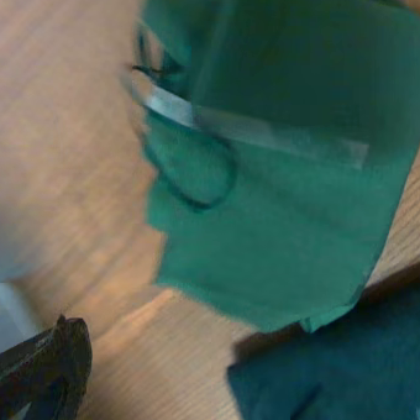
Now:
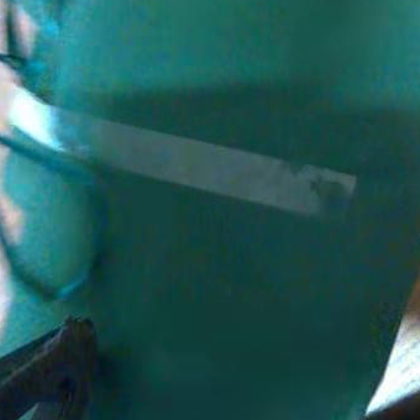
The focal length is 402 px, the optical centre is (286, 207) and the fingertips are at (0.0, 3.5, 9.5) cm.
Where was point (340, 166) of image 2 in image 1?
[360, 138]
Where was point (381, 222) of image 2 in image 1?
[379, 172]
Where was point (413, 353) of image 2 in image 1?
[397, 248]
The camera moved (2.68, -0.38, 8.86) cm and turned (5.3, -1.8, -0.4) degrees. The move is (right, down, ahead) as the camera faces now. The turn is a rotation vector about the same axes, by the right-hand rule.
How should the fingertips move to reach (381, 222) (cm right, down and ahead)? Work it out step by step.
In image 1: (379, 172)
Lens distortion: small, but the parallax is too slight for a reliable depth
Depth ≈ 13.5 cm
Right of the camera = (x − centre x) × depth ÷ focal length = (381 − 286) × 13.5 ÷ 402 = 3.2 cm
Down from the camera = (y − centre y) × depth ÷ focal length = (222 − 207) × 13.5 ÷ 402 = 0.5 cm
Offset = (right, down, depth) − fingertips = (3.2, 0.5, 13.5) − (0.0, 3.5, 9.5) = (3.2, -3.0, 4.0) cm
Would closing now pinch that exact spot? no
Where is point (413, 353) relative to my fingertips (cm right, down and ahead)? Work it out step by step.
In image 1: (397, 248)
Lens distortion: small
Corrected for the turn = (397, 248) rotated by (-5.3, 1.8, 0.4) degrees = (412, 287)
Parallax in y = 287 − 353 = -66 px
Pixels from centre = 287 − 207 = 80 px
Depth = (focal length × move down − pixels from centre × move ahead) ÷ parallax = (402 × (-0.38) − 80 × 8.86) ÷ (-66) = (-152.76 − 708.8) ÷ (-66) = -861.56 ÷ (-66) = 13.1 cm
Right of the camera = (x − centre x) × depth ÷ focal length = (413 − 286) × 13.1 ÷ 402 = 4.1 cm
Down from the camera = (y − centre y) × depth ÷ focal length = (353 − 207) × 13.1 ÷ 402 = 4.8 cm
Offset = (right, down, depth) − fingertips = (4.1, 4.8, 13.1) − (0.0, 3.5, 9.5) = (4.1, 1.3, 3.6) cm
Would closing now pinch that exact spot? no
